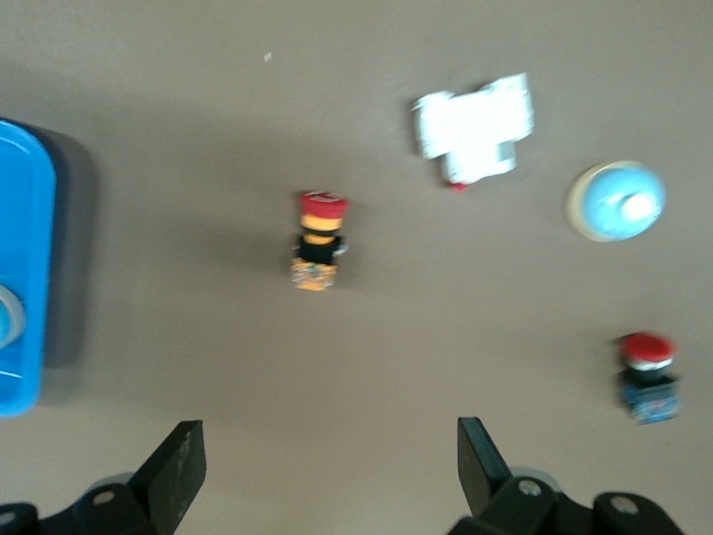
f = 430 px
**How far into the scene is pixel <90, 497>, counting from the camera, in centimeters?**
10.2 centimeters

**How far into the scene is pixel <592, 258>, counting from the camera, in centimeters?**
37.7 centimeters

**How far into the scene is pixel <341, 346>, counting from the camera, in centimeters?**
40.2 centimeters

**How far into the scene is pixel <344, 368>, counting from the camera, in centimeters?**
40.8 centimeters

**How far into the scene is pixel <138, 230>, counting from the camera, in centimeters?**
37.0 centimeters

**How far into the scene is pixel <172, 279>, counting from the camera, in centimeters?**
38.3 centimeters

